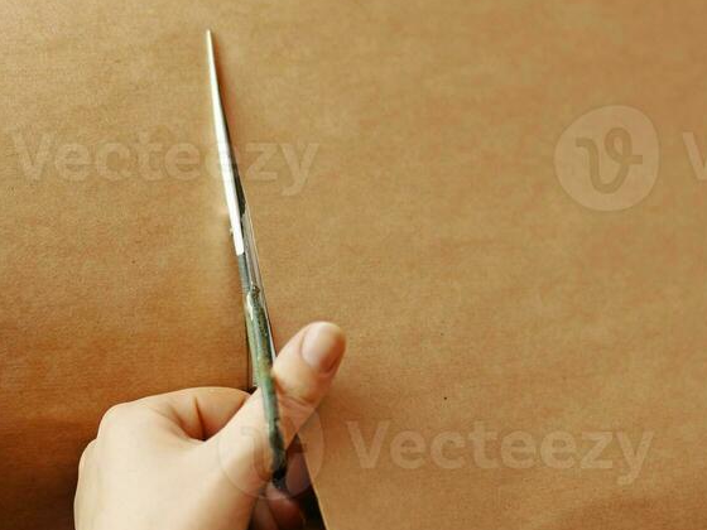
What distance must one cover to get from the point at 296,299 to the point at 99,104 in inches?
5.9

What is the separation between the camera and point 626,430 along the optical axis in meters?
0.59

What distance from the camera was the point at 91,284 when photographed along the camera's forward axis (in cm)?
58

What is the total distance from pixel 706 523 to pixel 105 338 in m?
0.32

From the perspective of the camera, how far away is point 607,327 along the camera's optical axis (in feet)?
2.00

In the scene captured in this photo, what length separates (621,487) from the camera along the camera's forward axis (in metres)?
0.58

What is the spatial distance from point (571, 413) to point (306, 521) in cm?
16

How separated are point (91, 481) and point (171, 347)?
77 millimetres

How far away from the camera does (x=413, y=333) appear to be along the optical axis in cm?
59

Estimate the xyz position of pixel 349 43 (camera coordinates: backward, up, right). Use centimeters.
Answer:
(-63, 13, 0)

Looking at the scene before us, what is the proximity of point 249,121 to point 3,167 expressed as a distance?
13 cm

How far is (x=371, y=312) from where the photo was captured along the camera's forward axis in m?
0.59

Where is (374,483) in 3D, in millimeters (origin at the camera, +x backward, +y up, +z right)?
(-562, -108, 10)

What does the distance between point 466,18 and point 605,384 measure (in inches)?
8.8

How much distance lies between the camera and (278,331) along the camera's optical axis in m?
0.57

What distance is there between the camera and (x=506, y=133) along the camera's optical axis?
0.63 m

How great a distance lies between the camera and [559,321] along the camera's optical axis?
0.61 m

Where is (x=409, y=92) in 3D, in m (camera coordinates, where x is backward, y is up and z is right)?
(-0.63, 0.10, 0.03)
